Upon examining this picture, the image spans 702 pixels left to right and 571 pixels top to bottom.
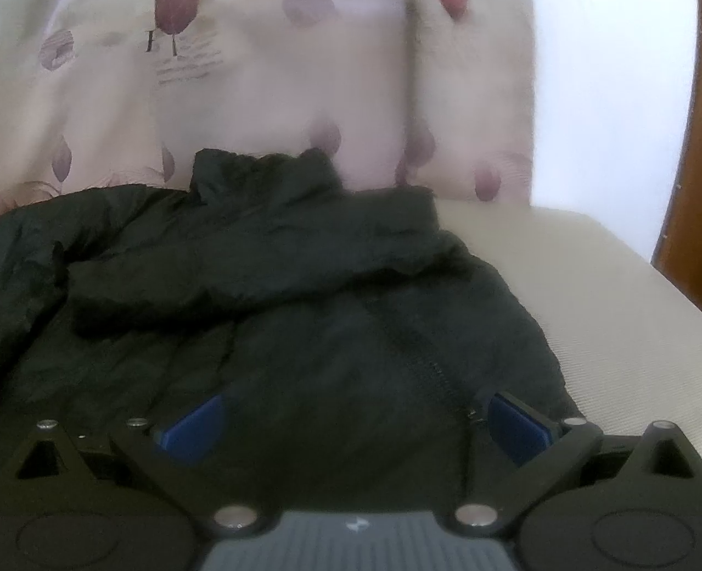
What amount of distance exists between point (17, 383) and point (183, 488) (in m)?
0.324

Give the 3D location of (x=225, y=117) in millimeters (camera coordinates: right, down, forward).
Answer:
(-210, -280, 627)

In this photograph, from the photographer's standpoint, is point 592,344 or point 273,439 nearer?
point 273,439

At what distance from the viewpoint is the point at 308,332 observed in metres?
0.333

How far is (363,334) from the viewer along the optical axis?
1.085 ft

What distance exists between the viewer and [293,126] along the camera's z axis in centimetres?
65.6

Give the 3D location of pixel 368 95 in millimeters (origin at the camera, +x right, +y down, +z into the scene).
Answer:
(27, -315, 633)

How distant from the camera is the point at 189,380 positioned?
0.282m

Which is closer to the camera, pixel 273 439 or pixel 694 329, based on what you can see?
pixel 273 439

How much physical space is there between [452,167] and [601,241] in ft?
0.944

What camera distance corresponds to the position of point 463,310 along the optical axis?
36.3 cm

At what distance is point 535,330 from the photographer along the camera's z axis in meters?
0.341

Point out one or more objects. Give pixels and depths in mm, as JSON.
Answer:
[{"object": "collar", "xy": [263, 173], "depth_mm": 637}, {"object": "zipper", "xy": [431, 369], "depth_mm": 298}, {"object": "beige cushion", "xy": [636, 327], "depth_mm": 395}]

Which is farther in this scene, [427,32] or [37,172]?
[37,172]

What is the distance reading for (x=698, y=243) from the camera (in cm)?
76.5

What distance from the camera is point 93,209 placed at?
0.453m

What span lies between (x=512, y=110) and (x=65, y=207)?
70.0cm

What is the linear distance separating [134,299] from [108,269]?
4.9 centimetres
